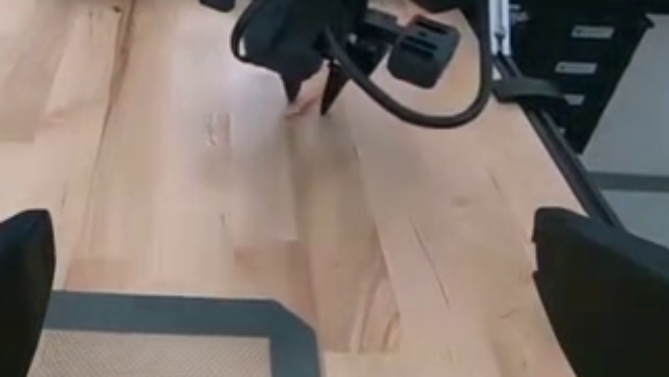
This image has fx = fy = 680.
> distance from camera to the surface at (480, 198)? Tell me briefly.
Estimated at 48.8cm.
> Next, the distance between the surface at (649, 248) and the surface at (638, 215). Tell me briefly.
200.7cm or so.
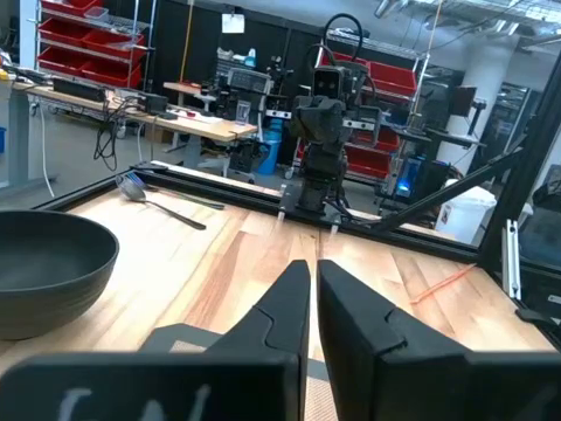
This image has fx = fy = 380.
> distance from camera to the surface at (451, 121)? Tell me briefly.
Estimated at 456.7cm.
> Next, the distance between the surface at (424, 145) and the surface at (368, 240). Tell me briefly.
429.2cm or so.
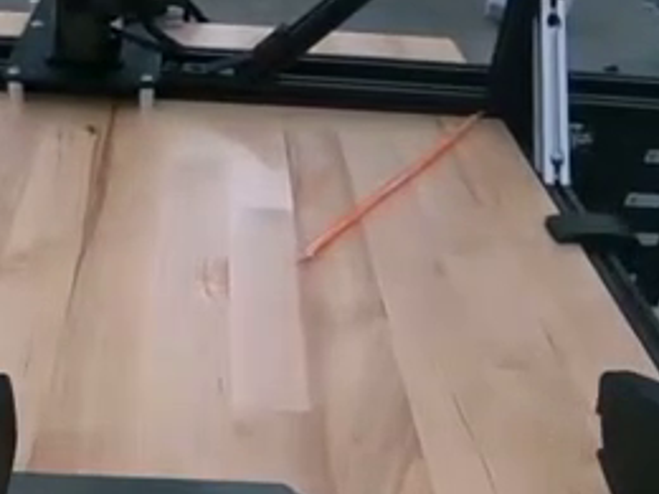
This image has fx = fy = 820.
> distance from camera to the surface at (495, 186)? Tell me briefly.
Estimated at 64.8cm.
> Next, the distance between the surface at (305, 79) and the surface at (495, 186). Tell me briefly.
19.5cm or so.
